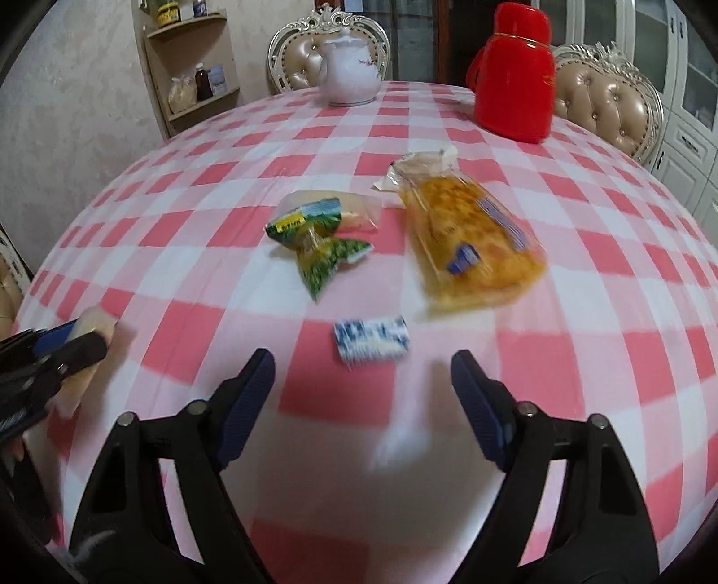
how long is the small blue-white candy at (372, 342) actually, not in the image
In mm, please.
34
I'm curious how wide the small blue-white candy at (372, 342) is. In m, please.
0.020
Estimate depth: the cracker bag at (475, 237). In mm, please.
135
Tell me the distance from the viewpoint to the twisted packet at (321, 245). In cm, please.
16.4
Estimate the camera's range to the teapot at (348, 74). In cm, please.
38.0
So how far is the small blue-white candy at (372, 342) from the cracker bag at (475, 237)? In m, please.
0.075
